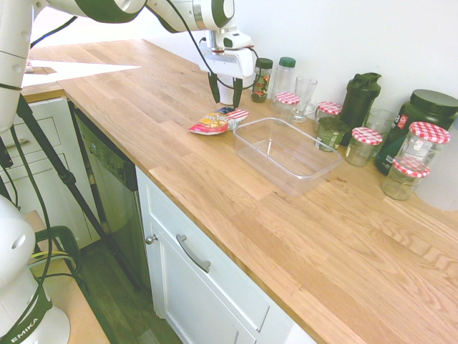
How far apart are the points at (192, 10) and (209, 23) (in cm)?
4.7
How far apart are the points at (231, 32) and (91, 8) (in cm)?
50.2
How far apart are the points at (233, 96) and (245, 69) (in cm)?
10.0
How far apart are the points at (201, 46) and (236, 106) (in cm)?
20.6
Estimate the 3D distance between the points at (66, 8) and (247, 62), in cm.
49.4
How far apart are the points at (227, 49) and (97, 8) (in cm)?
48.7
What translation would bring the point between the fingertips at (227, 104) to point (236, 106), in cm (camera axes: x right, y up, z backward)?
2.9, -1.5, 3.5
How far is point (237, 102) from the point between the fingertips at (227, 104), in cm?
5.1
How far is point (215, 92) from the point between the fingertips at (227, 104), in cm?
5.4
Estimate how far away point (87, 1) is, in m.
0.297
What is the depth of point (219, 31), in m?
0.732
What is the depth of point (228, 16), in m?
0.661
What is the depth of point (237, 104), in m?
0.851
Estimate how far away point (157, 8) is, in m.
0.612
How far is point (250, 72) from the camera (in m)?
0.763
